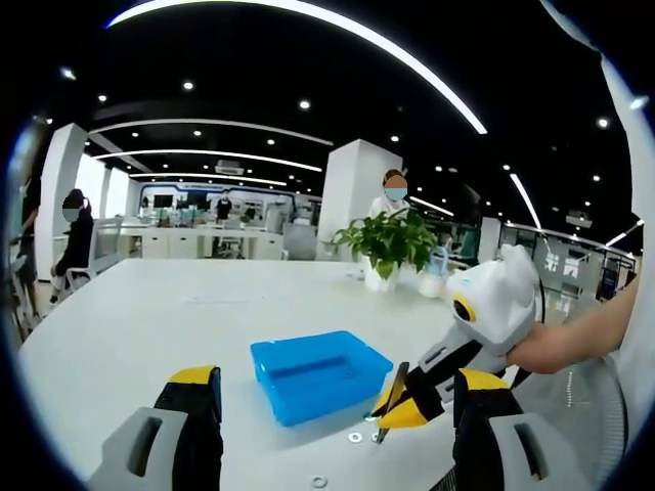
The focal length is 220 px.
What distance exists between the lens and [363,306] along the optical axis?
0.652 m

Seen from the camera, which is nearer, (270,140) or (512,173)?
(512,173)

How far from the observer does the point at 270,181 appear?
15.263 feet

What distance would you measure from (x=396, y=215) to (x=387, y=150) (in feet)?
9.687

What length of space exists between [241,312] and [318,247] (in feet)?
8.140

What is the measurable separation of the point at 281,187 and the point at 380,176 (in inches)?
103.06

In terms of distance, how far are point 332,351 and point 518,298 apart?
29.6cm

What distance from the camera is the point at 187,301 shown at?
1.527ft

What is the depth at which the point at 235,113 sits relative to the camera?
2411mm

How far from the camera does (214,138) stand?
10.498ft

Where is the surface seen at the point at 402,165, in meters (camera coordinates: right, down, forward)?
(1.209, -1.952, 3.683)

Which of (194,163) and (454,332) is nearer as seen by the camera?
(454,332)

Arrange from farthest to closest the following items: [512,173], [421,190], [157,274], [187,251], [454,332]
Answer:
[421,190] > [512,173] > [187,251] > [157,274] > [454,332]

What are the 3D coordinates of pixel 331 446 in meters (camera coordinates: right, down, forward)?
(-0.009, 0.198, 0.177)

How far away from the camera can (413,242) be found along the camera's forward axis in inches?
28.84

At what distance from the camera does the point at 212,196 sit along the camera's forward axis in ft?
13.797

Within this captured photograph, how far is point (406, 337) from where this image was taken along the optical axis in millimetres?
473

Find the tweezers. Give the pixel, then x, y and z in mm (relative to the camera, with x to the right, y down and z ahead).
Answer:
[391,397], at (51, 128, 180)
